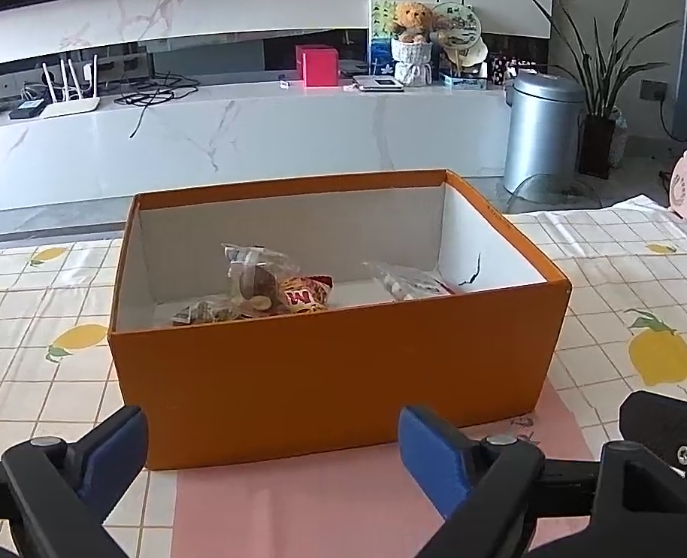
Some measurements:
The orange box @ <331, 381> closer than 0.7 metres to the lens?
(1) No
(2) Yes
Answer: 2
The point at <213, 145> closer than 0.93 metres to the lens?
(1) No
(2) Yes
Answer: 1
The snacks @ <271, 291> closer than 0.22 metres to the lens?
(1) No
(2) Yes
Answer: 1
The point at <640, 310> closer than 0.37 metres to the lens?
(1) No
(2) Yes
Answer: 1
